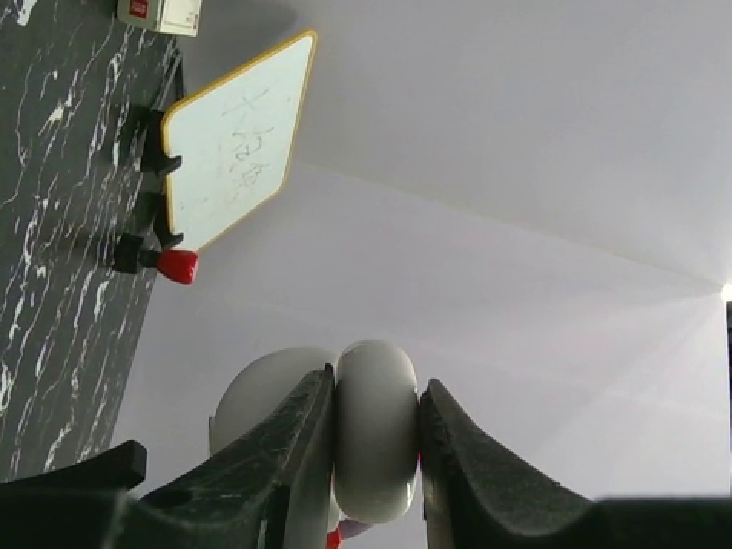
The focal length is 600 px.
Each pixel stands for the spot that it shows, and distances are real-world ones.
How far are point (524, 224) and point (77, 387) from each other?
2.321 ft

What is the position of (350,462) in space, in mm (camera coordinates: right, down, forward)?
(-3, 41, 130)

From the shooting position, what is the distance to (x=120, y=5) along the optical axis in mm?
455

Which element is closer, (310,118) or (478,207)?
(310,118)

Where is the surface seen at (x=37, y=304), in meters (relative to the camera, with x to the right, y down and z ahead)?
(-0.231, 0.021, 0.426)

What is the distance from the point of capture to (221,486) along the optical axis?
0.079 meters

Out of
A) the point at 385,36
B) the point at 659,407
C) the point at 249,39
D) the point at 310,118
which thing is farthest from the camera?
the point at 659,407

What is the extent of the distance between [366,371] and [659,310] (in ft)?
3.288

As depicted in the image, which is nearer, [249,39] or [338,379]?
[338,379]

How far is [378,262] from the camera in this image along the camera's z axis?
938 mm

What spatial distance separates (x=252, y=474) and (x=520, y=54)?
2.101ft

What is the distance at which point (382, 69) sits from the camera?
2.330 feet

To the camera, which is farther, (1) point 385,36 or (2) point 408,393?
(1) point 385,36

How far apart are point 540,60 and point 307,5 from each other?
0.251 m

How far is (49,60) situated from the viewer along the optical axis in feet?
1.208

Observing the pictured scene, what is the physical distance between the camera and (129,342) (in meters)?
0.748

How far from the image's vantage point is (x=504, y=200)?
0.937 m

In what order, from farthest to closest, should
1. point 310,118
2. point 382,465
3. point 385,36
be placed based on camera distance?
1. point 310,118
2. point 385,36
3. point 382,465

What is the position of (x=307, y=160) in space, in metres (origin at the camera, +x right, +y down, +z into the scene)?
(-0.090, -0.176, 0.947)

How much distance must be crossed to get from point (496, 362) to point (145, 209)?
552 mm

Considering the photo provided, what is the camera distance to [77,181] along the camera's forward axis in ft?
1.498

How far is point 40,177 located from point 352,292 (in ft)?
1.859

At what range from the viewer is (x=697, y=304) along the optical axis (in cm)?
102.5
